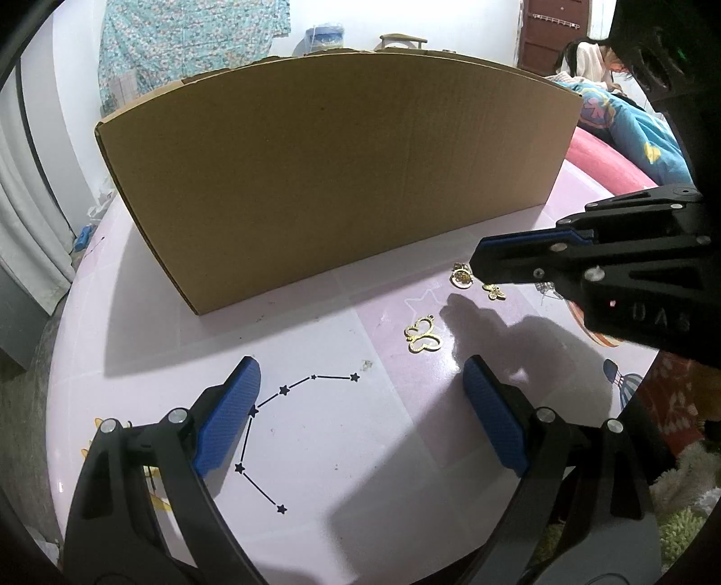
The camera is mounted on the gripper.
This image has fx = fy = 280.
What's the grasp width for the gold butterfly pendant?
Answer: 1.5 centimeters.
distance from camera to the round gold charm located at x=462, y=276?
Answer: 15.9 centimeters.
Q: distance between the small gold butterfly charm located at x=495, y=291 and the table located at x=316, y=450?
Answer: 12.8 centimeters.
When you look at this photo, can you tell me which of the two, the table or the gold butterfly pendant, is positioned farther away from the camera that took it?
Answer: The gold butterfly pendant.
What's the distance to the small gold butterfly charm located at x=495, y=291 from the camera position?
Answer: 15.1 centimeters.
